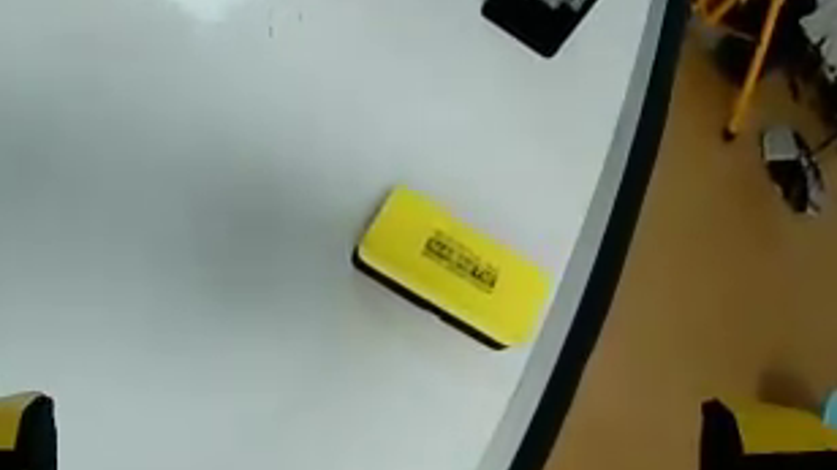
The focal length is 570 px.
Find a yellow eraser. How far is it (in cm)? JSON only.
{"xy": [433, 256], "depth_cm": 31.3}
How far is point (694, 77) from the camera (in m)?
1.77
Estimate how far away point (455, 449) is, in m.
0.29
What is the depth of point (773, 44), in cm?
168.9
